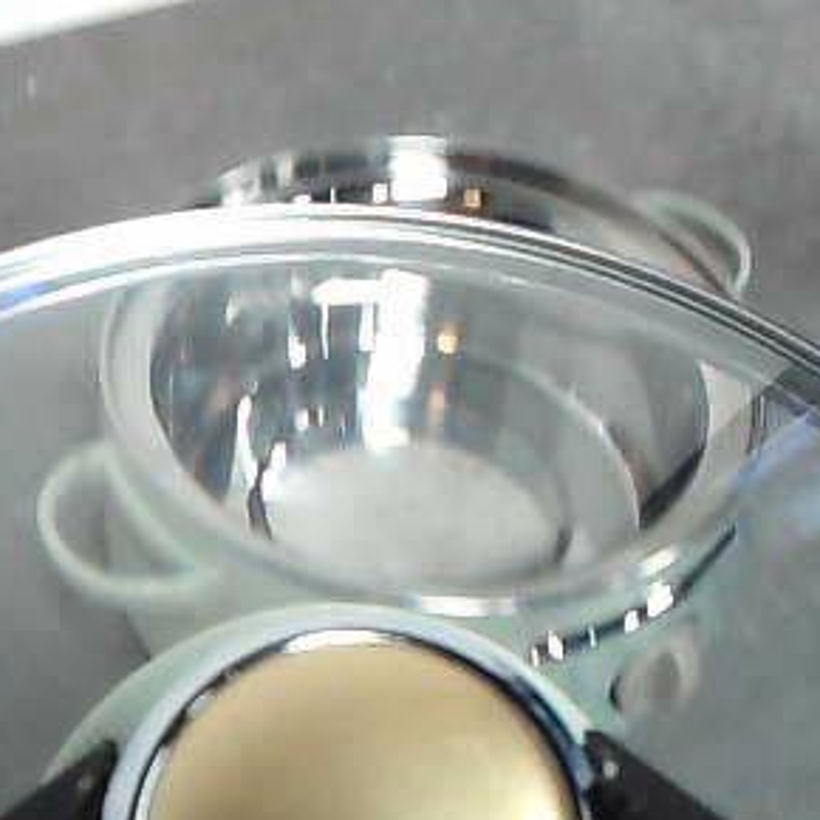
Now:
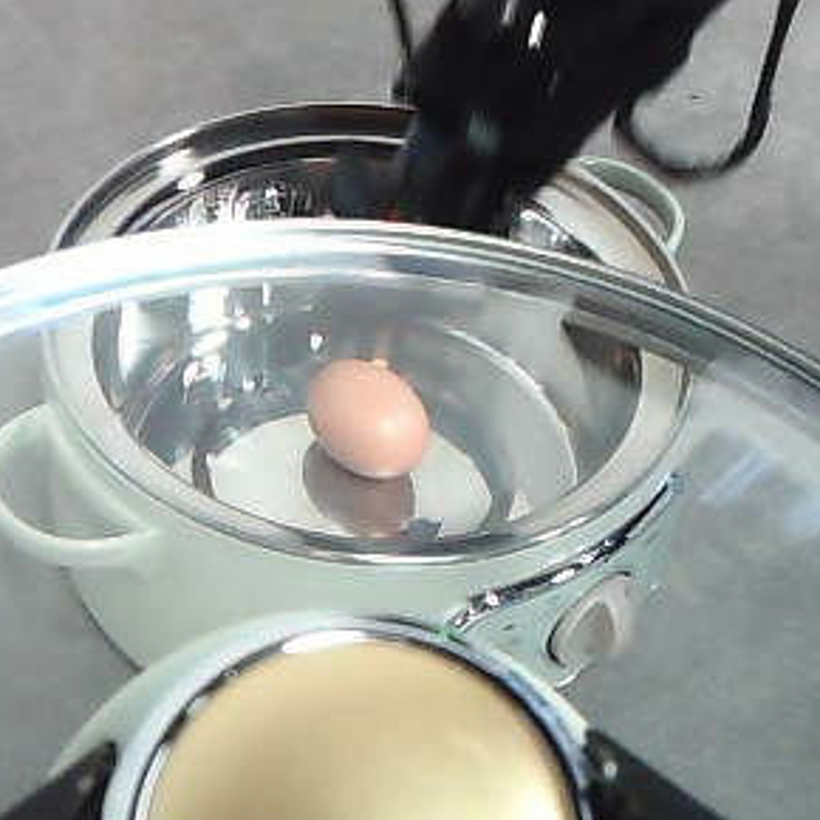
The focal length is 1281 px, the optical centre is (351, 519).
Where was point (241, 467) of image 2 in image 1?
[299, 509]
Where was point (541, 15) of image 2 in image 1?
moved
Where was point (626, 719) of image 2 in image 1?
[688, 763]
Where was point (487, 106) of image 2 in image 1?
moved
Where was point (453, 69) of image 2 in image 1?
moved
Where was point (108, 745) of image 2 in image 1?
on the gripper
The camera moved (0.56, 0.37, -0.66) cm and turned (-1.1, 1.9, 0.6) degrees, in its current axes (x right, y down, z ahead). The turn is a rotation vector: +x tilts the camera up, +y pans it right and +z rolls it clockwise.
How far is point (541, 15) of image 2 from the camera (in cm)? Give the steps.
Match in image 1: it moved, so can't triangulate
Depth by eye ≈ 37.0 cm
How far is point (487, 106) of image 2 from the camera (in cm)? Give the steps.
Match in image 1: it moved, so can't triangulate
Depth by eye ≈ 40.3 cm
